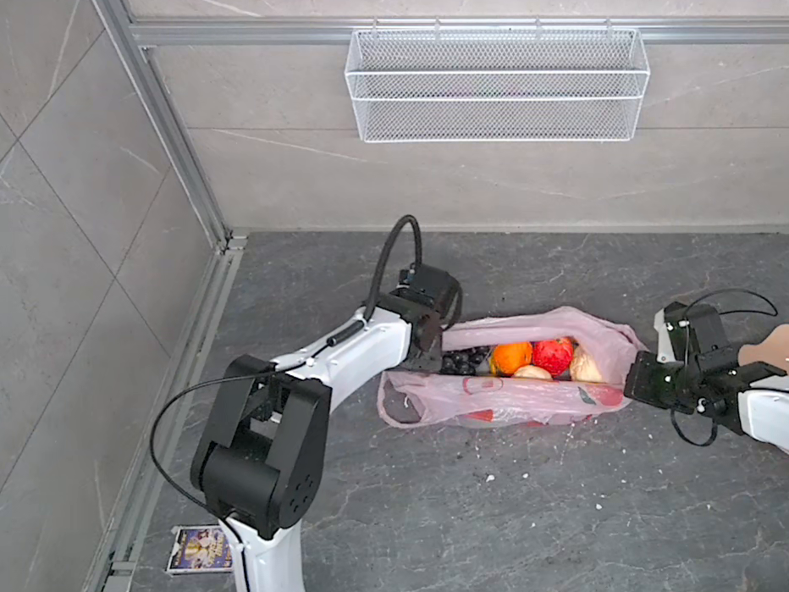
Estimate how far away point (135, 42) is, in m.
0.932
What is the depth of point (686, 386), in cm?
72.1
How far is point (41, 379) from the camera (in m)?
0.784
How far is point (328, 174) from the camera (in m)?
1.159
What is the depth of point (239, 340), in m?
1.073
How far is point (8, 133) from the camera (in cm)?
72.7
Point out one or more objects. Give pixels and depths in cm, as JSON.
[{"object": "white wire mesh basket", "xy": [388, 102], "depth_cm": 100.7}]
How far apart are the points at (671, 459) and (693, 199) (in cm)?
53.3
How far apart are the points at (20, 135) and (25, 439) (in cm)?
37.2
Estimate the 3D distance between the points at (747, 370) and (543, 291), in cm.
49.3
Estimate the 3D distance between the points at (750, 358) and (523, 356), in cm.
36.3
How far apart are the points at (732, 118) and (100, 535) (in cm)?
120.6
